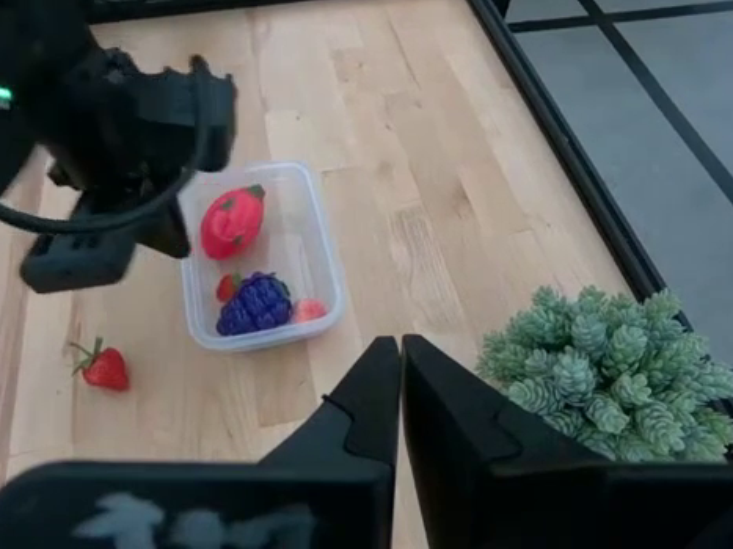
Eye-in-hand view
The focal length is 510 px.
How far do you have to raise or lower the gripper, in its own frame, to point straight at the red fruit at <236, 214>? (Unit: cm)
Shift 5 cm down.

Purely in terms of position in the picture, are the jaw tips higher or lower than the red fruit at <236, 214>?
In the picture, the jaw tips appear lower than the red fruit at <236, 214>.

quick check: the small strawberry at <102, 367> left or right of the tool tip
For the small strawberry at <102, 367>, it's left.

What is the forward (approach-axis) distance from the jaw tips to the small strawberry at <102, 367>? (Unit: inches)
Around 9 in to go.

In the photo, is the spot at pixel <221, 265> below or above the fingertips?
In the photo, the spot at pixel <221, 265> is above the fingertips.

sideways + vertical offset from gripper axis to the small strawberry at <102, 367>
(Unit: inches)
Go 8 in left and 6 in down.

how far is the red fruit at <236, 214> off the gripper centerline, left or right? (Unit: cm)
I'd say 11 cm left.

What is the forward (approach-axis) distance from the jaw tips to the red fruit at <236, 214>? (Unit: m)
Roughly 0.34 m ahead of the tips.

